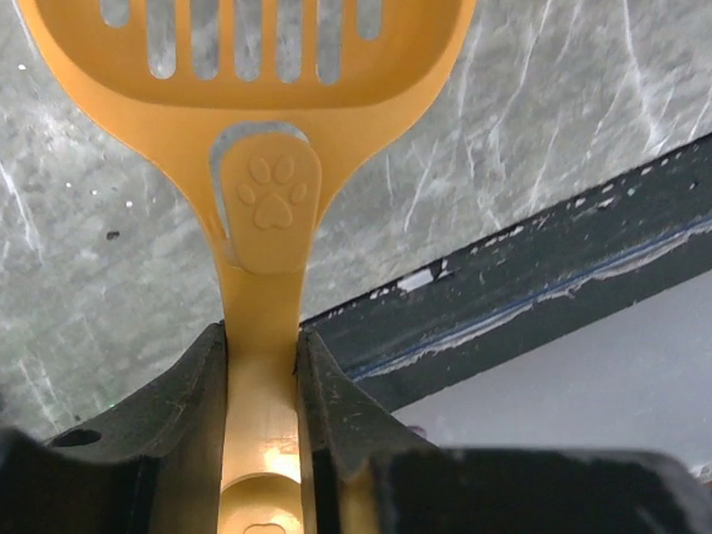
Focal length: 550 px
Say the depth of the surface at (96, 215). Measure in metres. About 0.23 m.
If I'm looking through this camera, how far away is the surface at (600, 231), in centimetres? Estimated at 34 cm.
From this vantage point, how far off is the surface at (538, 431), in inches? The camera is 19 in from the surface at (538, 431).
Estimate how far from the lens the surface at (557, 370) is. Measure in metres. 0.43 m or so.
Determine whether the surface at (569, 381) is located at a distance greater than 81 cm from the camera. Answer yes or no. no
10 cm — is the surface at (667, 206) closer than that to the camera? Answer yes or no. no
